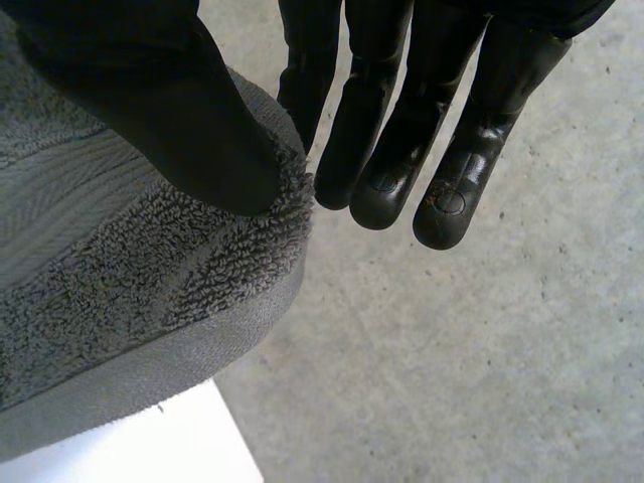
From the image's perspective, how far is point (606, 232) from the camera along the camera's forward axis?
57.1 cm

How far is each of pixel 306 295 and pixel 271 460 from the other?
12.14 inches

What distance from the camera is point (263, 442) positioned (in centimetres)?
71.2

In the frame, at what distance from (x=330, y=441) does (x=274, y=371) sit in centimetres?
15.3

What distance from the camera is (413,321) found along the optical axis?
2.140ft

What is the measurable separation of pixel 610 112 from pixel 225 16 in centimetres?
64.1

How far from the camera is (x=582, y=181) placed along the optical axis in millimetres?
579

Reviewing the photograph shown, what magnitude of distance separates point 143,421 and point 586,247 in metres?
0.688

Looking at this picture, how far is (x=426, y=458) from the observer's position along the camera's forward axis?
0.646 metres

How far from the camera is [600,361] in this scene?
579 millimetres

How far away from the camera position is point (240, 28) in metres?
0.703

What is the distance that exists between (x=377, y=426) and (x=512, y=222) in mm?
399

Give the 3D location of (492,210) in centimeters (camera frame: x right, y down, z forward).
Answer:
(27.2, -4.3, 61.7)

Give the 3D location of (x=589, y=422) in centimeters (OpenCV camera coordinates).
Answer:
(40.2, 27.3, 58.3)

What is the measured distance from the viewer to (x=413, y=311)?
652 mm

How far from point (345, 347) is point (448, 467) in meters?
0.250

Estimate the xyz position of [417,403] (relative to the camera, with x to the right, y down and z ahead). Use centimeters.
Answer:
(16.3, 27.2, 65.1)

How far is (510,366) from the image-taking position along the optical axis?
614 mm
